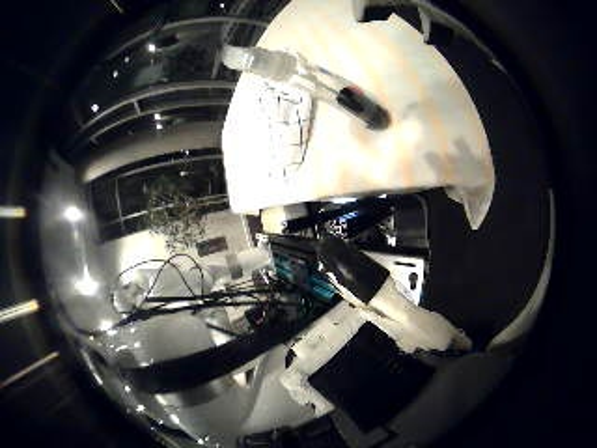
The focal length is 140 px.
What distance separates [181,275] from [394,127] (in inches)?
21.47

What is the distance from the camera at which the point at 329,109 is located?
0.262m

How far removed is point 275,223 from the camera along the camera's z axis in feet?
4.339

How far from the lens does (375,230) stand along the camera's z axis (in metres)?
0.540

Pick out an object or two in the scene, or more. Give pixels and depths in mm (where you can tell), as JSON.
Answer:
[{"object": "spray bottle", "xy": [308, 83]}, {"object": "cream cover", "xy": [420, 140]}, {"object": "cloth", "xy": [284, 129], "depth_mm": 307}]

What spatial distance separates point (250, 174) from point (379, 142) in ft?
2.217

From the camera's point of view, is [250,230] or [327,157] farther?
[250,230]

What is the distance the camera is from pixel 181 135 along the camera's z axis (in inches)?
65.56

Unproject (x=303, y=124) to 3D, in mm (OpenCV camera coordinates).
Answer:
(15, -224, 294)

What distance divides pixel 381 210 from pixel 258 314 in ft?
2.000

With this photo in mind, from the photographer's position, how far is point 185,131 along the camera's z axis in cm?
168.0

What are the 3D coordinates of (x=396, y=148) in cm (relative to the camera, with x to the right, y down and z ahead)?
(15.9, -11.5, 18.3)

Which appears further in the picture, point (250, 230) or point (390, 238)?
point (250, 230)

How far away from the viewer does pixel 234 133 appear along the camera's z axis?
93.4 centimetres

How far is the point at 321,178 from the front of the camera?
334mm

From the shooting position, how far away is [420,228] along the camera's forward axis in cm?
40.7

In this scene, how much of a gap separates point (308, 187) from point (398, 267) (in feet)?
0.945

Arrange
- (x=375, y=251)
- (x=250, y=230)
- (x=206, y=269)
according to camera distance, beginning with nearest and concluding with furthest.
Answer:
1. (x=375, y=251)
2. (x=206, y=269)
3. (x=250, y=230)
